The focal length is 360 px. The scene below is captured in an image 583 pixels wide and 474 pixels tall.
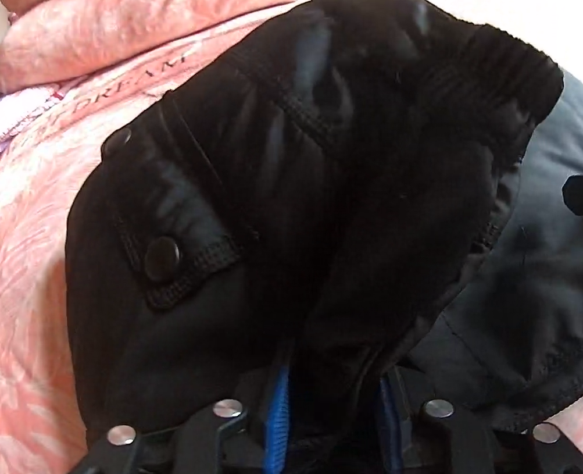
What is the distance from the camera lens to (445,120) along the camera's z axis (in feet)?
0.304

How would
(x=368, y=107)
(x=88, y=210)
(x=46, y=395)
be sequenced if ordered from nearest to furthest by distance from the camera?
(x=368, y=107) < (x=88, y=210) < (x=46, y=395)

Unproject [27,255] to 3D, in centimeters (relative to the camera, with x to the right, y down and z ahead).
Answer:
(-26.6, 1.5, 28.5)

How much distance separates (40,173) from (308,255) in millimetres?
446

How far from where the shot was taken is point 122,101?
0.431 m

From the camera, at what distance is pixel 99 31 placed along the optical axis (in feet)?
1.587

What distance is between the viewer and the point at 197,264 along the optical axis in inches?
4.90

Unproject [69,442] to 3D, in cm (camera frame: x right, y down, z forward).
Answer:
(-15.0, 13.0, 17.2)

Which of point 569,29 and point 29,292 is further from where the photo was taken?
point 569,29

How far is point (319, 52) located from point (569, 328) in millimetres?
152

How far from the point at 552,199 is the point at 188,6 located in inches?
23.32

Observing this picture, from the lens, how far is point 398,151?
102mm

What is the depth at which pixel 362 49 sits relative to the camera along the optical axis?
121 mm

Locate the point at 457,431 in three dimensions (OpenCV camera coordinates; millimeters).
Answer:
(34, 41, 62)

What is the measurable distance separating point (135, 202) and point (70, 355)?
0.485ft

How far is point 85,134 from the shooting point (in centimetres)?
40.4

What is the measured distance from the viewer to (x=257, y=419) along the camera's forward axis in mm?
75

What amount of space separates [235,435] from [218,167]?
9.6 centimetres

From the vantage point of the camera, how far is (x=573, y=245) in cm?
12.7

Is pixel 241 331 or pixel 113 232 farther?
pixel 113 232

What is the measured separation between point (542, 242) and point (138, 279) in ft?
0.575

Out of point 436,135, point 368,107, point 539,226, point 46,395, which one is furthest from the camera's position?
point 46,395

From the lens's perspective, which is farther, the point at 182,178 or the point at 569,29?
the point at 569,29
